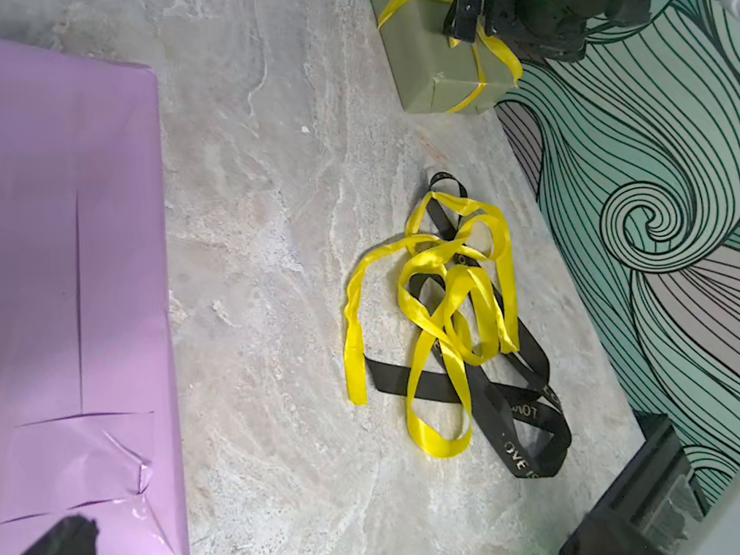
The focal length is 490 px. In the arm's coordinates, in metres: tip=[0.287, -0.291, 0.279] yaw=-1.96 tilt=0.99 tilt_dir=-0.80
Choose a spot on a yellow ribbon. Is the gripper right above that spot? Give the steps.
Yellow ribbon: pixel (441, 325)
Where the gripper would land: (166, 503)
Gap right in the image ≈ 0.265 m
Gap up in the image ≈ 0.134 m
Image right, in the arm's axes = (cos(yaw), sin(yaw)) = (cos(-1.96), sin(-1.96)) = (-0.379, -0.925)
Image up, in the arm's axes = (-sin(yaw), cos(yaw)) = (0.925, -0.379)
Move = gap right × image right + gap up × image up = 0.265 × (-0.379, -0.925) + 0.134 × (0.925, -0.379) = (0.024, -0.296) m
Goal = tip + move = (0.287, -0.291) + (0.024, -0.296) = (0.311, -0.587) m
Distance to move = √(0.024² + (-0.296)²) = 0.297 m
Lined up (within 0.02 m)? 0.297 ≥ 0.02, so no
